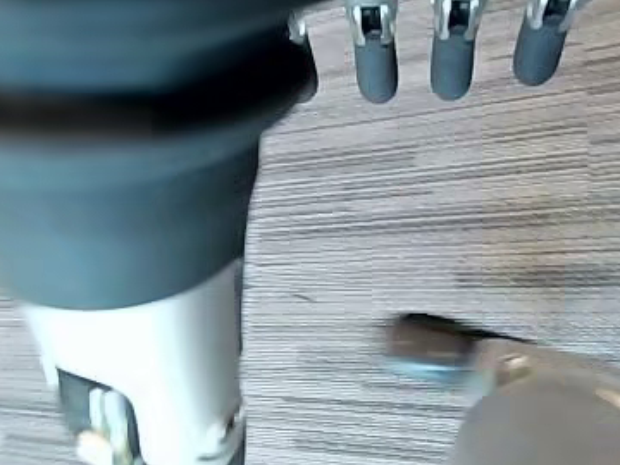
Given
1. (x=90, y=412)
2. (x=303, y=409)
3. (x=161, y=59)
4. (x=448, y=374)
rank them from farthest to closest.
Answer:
(x=303, y=409) > (x=448, y=374) > (x=90, y=412) > (x=161, y=59)

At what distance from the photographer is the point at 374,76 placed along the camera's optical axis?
0.165m

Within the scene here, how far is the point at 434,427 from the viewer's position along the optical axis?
25.74 inches

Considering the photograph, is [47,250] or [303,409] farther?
[303,409]

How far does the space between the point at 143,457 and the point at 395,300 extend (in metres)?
0.607

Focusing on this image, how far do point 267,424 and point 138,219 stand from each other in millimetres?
745

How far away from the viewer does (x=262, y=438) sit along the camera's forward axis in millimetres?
755

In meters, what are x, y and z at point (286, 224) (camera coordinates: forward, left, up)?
(0.779, 0.032, 0.011)

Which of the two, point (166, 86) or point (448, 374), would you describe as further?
point (448, 374)

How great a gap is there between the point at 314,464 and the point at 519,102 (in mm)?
527

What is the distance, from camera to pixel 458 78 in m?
0.167

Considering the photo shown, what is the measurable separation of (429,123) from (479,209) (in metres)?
0.134

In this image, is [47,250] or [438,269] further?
[438,269]

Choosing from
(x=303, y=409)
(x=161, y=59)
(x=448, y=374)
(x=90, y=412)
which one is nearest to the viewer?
(x=161, y=59)

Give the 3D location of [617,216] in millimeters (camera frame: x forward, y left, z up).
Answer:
(585, -343, 18)

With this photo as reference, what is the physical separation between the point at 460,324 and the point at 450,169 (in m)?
0.193

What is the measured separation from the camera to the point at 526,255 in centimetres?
62.4

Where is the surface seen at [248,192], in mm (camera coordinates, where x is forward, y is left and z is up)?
(64, 7, 5)

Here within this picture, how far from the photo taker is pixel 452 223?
67.1 cm

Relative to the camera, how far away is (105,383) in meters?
0.070

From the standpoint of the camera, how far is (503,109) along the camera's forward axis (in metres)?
0.656

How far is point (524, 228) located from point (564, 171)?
0.263ft

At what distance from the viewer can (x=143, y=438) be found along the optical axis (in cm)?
9.7
